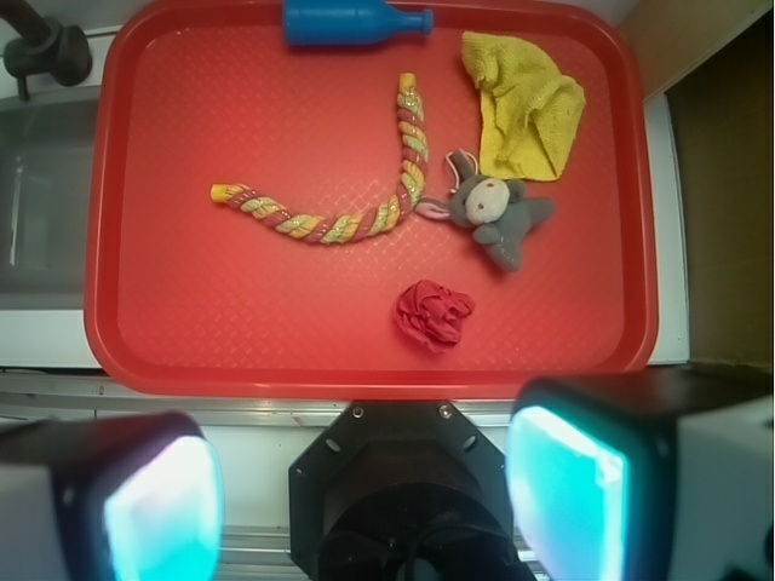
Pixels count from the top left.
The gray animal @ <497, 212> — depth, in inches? 10.0 in
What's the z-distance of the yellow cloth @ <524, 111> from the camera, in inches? 10.1 in
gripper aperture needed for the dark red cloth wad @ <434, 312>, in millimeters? 45 mm
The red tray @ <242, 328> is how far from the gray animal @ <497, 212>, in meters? 0.192 m
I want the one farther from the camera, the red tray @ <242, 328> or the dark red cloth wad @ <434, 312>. the red tray
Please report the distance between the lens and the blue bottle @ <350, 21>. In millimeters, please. 274 mm
